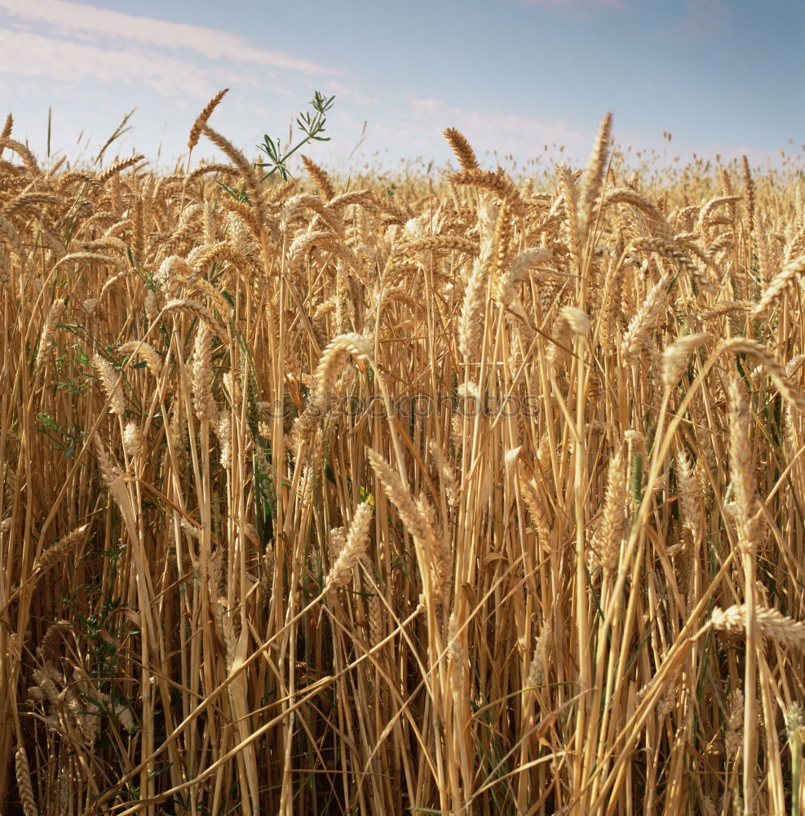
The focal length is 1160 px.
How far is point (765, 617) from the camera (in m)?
0.734
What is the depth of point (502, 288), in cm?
82.6
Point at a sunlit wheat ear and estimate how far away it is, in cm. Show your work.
Pixel: (742, 465)
Opposite edges: (736, 379), (749, 547)
Size in pixels = √((749 − 736)² + (547 − 379)²) = 169 px
Real size ≈ 9.8 cm
Distance = focal length × real size / size in pixels = 1160 × 9.8 / 169 = 67.3 cm
